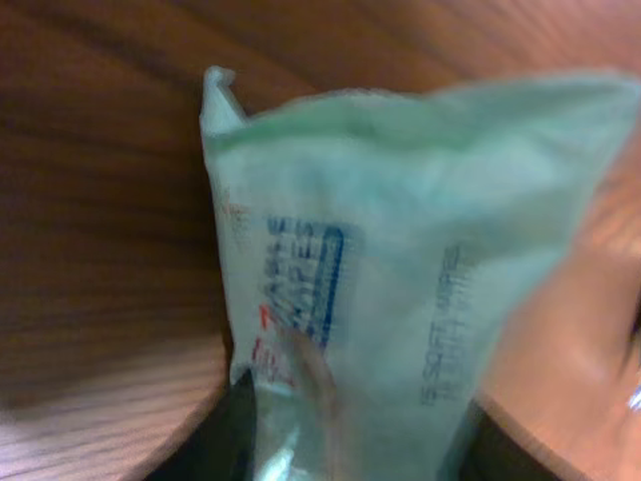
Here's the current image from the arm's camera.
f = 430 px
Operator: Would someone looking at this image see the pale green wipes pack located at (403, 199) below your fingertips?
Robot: No.
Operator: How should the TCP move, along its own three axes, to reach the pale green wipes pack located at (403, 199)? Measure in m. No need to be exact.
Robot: In the gripper frame, the offset from the fingertips to the pale green wipes pack located at (403, 199) is 0.02 m to the right, 0.03 m up and 0.03 m forward.
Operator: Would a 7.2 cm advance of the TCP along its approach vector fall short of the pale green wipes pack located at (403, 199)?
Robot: No.
